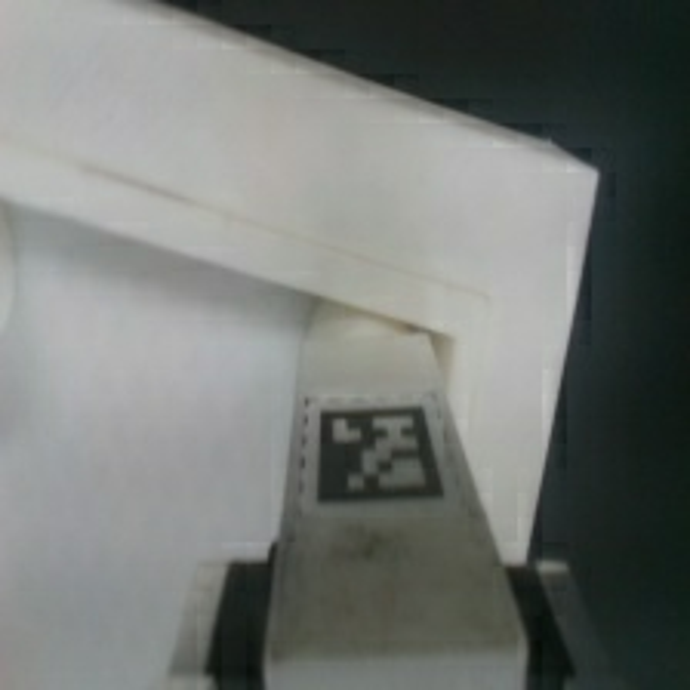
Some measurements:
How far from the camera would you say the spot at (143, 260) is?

About 13.8 cm

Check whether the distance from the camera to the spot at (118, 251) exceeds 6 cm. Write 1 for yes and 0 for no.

1

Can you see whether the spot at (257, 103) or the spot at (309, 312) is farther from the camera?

The spot at (309, 312)

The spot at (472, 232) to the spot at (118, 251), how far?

About 9.7 cm

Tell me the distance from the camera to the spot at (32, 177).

About 10.9 cm

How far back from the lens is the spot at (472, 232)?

About 11.2 cm

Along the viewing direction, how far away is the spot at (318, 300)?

About 13.8 cm

